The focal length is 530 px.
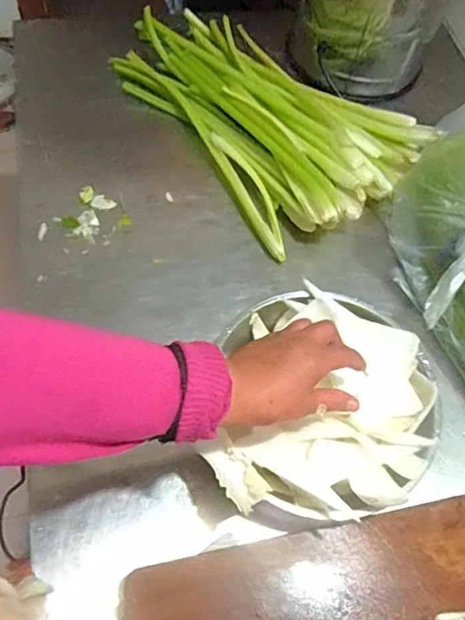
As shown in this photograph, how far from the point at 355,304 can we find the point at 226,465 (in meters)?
0.235

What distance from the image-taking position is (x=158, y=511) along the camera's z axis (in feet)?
1.875

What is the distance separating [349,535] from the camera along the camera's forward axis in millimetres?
542

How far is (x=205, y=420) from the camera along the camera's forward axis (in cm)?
40.6

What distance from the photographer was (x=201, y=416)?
0.404m

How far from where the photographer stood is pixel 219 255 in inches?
29.04

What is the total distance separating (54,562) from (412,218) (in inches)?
22.04

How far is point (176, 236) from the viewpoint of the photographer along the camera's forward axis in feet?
2.465

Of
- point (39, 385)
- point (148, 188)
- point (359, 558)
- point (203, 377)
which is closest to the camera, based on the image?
point (39, 385)

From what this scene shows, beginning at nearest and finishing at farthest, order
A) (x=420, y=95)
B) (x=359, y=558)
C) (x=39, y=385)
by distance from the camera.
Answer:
1. (x=39, y=385)
2. (x=359, y=558)
3. (x=420, y=95)

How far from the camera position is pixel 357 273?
2.457ft

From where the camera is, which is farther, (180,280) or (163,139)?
(163,139)

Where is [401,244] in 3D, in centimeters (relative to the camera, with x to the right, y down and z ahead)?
(21.8, -8.5, 68.6)

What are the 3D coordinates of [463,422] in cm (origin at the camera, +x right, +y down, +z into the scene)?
(28.1, 13.7, 64.1)

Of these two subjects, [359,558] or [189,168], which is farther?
[189,168]

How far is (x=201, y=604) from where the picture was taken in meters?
0.506

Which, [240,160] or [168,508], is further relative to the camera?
[240,160]

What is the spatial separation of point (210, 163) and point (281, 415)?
48.2 centimetres

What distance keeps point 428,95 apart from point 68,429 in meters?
1.004

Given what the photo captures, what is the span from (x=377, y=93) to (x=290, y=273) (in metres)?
0.417

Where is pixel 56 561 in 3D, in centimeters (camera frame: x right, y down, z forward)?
(-17.9, 25.7, 54.1)

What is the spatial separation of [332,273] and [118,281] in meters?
0.292

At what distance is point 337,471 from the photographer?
1.690 feet
